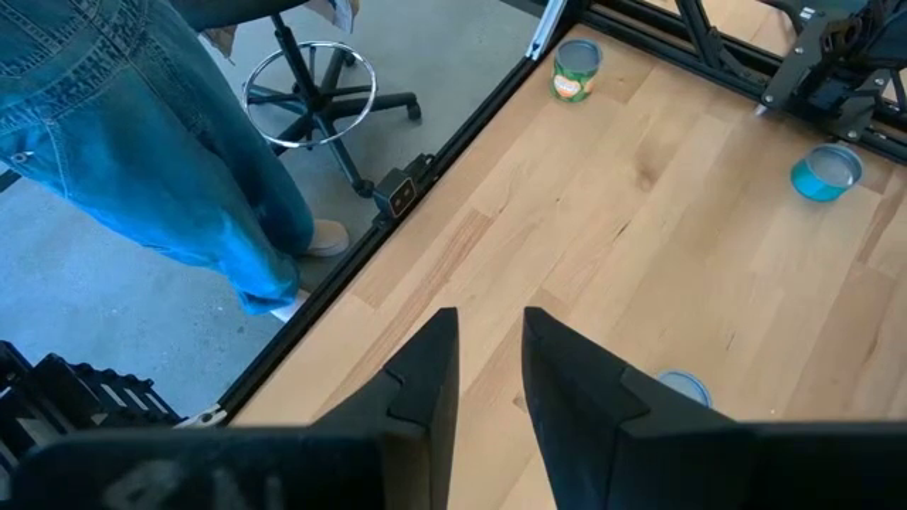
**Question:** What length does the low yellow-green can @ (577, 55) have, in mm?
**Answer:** approx. 81 millimetres

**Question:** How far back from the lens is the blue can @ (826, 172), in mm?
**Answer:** approx. 553 millimetres

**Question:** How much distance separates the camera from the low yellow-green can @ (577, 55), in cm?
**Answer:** approx. 62.3 centimetres

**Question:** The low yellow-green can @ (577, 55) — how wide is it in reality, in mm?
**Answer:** approx. 55 millimetres

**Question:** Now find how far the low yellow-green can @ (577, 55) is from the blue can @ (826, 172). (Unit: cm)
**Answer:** approx. 34.4 centimetres

